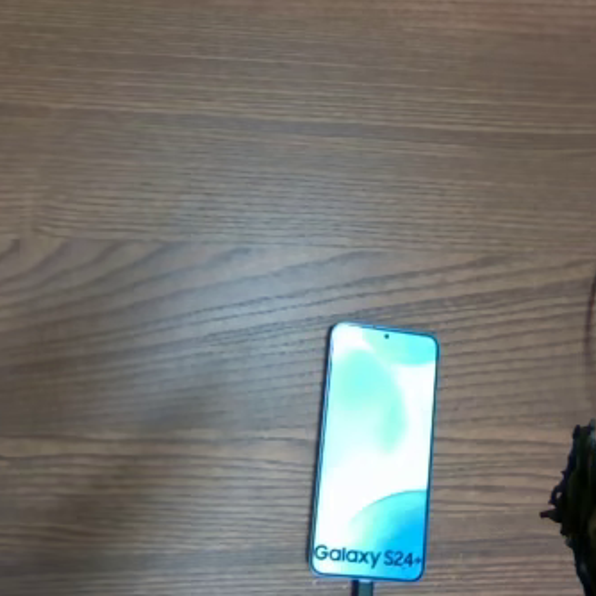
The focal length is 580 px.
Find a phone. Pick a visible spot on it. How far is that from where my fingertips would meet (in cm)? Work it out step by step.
Where the fingertips would meet: pixel (243, 481), depth ≈ 9.5 cm
Phone: pixel (380, 388), depth ≈ 38.1 cm
Forward = object depth - fingertip depth = 38.1 - 9.5 = 28.6 cm
Right of the fingertips ≈ 8.7 cm
Down from the fingertips ≈ 4.0 cm
Distance = sqrt(forward^2 + right^2 + down^2) = sqrt(28.6^2 + 8.7^2 + 4.0^2) = 30.2 cm
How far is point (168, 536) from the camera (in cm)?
35.4
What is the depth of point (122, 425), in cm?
35.9
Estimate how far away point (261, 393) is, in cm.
37.6
